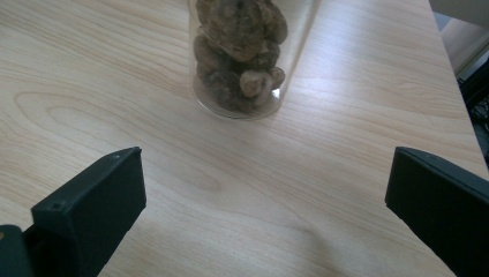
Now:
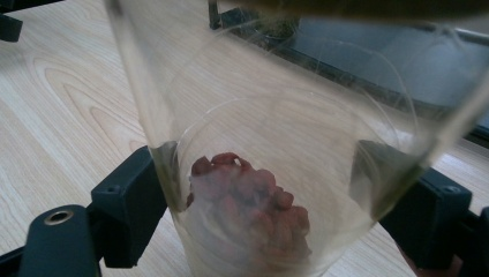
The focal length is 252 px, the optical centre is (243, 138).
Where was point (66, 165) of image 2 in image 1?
out of view
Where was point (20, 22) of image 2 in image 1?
out of view
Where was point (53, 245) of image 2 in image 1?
on the gripper
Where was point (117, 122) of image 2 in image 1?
out of view
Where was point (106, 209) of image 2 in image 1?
on the gripper
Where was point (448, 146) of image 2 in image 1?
out of view
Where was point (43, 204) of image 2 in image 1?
out of view
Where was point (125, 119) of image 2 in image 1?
out of view
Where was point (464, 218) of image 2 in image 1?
on the gripper
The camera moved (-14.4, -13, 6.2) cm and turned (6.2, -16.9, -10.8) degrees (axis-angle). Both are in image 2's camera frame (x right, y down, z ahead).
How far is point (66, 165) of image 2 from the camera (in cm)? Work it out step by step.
In image 1: out of view, so can't triangulate
Depth ≈ 17.5 cm
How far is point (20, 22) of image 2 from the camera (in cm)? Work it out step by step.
In image 1: out of view, so can't triangulate
Depth ≈ 24.2 cm
